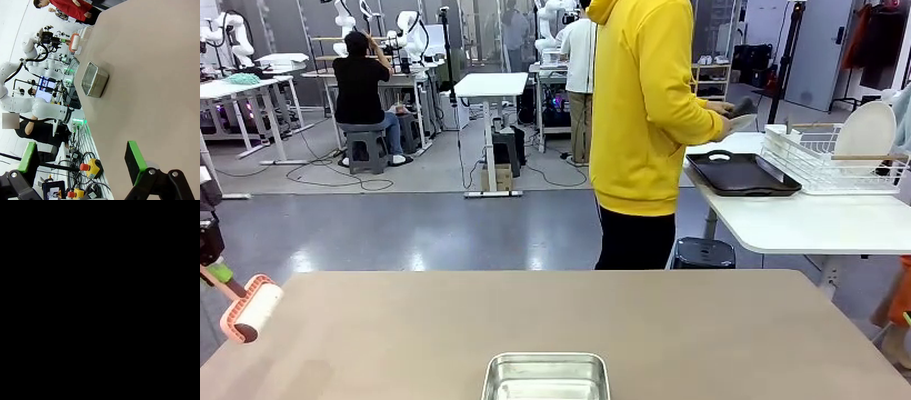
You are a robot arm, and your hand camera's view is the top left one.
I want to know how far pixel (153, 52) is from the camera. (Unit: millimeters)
I'd say 387 mm.
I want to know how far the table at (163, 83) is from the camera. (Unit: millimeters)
I'd say 328 mm.
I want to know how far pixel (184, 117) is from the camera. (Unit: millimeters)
I'd say 254 mm.
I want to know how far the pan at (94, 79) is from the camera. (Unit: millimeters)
I'd say 586 mm.
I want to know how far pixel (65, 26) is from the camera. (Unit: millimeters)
I'd say 4514 mm.
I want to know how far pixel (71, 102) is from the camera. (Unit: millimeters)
I'd say 2303 mm.
